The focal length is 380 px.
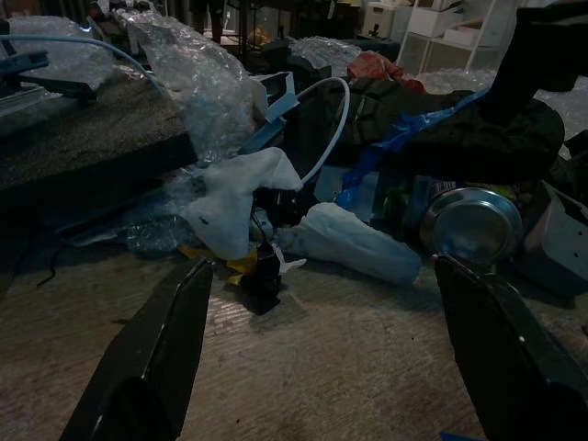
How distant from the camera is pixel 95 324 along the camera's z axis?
19.7cm

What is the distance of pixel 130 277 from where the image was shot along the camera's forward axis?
22.9cm

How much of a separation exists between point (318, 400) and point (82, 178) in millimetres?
176

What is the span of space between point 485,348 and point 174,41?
32.6 centimetres

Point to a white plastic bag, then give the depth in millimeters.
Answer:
[354, 243], 226 millimeters

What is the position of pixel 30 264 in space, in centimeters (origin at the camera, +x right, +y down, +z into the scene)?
(-16.3, 2.7, 22.9)

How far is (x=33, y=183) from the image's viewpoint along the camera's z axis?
0.675 feet

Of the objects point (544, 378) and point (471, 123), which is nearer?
point (544, 378)

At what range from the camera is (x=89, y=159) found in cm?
21.9

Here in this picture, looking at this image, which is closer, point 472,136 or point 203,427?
point 203,427

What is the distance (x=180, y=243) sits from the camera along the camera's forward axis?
239 millimetres

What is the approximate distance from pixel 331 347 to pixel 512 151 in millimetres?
199

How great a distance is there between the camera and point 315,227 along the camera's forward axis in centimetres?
22.5

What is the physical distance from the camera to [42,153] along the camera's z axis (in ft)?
0.746

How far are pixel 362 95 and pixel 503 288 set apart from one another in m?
0.297

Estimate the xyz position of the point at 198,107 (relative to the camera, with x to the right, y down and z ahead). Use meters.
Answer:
(-0.076, -0.085, 0.285)

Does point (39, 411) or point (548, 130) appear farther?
point (548, 130)

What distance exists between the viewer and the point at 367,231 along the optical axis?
22.9 centimetres
